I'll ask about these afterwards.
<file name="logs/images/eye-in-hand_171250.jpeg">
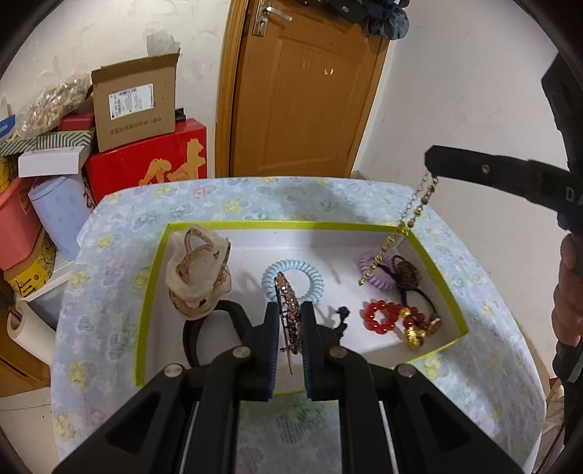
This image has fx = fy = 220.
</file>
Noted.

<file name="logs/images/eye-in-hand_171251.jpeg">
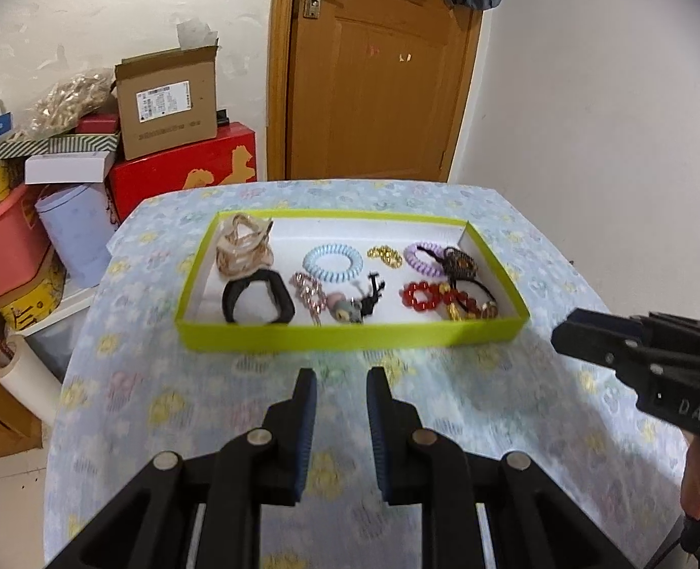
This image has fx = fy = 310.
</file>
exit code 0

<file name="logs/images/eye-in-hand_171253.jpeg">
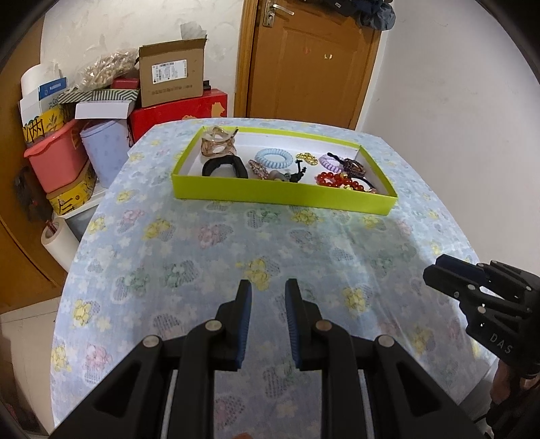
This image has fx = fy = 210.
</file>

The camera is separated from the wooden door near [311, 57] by 78.2 cm.
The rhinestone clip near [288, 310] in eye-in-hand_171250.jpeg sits 12.3 cm from the camera.
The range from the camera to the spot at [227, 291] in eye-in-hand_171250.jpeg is 17.7 cm.
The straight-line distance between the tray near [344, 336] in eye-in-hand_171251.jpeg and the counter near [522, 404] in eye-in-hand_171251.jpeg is 14.9 cm.
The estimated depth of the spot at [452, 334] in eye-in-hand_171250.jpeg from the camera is 17.2 cm.
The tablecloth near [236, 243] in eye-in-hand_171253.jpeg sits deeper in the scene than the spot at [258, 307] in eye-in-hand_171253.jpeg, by 3.8 cm.
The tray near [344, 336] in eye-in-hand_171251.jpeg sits 21.2 cm from the camera.
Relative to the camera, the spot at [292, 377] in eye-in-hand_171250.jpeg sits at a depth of 14.5 cm.
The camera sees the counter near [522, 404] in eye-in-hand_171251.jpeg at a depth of 20.2 cm.
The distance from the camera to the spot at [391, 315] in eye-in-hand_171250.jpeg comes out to 18.6 cm.
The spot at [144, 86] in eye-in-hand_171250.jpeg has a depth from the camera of 38.1 cm.
